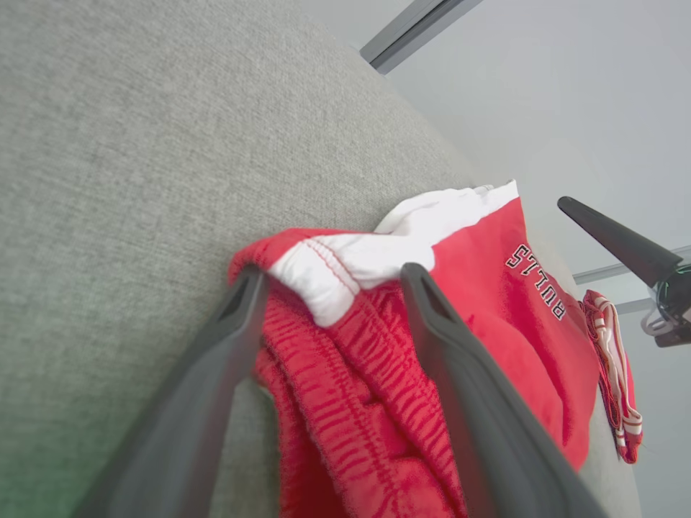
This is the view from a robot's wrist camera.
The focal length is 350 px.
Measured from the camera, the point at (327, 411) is 4 in away.
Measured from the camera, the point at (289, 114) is 6 in away.
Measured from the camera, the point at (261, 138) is 6 in away.
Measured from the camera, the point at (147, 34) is 5 in away.
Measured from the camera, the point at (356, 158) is 7 in away.
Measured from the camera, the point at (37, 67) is 4 in away.
